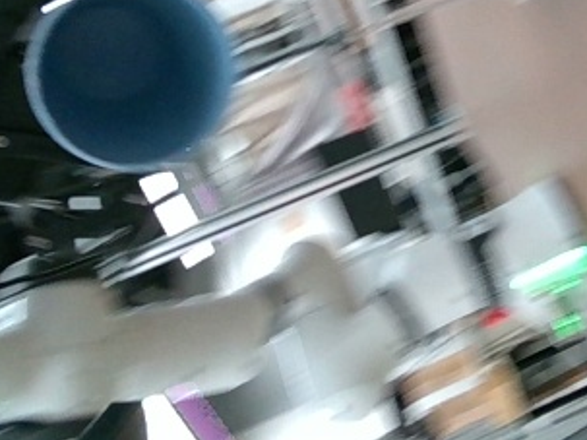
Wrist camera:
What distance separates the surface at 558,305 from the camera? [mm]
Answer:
986mm
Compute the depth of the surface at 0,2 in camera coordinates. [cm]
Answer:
34.7cm
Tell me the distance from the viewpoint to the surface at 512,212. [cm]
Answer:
98.0cm
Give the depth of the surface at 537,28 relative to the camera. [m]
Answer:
0.779m
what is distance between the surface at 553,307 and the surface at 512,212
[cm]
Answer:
14.1cm
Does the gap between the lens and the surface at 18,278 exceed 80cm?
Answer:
no
